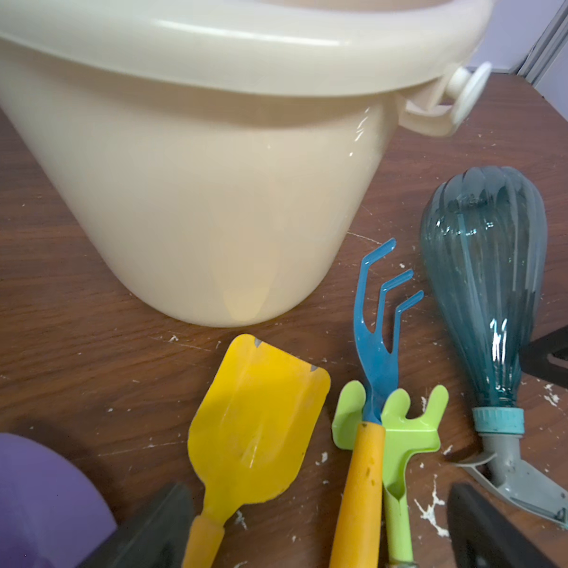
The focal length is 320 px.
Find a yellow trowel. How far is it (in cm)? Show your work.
Position in the image: (252, 424)
Endpoints: (188, 438), (288, 485)
Apparent span = sqrt((288 - 188)^2 + (485 - 438)^2) = 110 px
Actual span ≈ 6.4 cm
Depth = focal length * actual span / apparent span = 320 * 6.4 / 110 = 18.6 cm
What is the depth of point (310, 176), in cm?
11.7
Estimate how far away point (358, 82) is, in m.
0.08
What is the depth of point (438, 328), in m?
0.27
